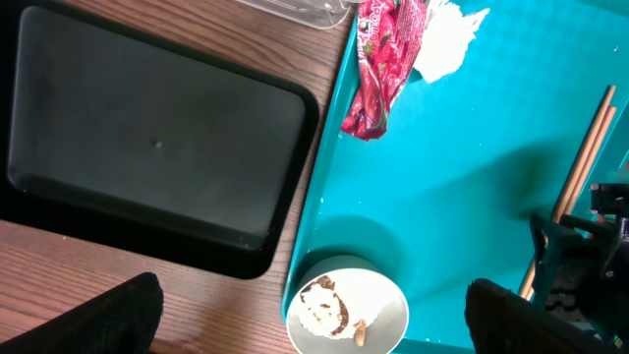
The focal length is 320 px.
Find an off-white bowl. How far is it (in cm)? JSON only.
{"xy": [346, 266], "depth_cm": 31.0}
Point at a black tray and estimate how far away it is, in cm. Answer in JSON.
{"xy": [155, 136], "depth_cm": 29.5}
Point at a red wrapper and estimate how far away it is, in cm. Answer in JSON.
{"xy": [391, 19], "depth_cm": 25.4}
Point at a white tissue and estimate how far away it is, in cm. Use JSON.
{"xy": [450, 28], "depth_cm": 25.0}
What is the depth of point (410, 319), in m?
0.376
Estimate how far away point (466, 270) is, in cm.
36.0
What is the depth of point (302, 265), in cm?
34.5
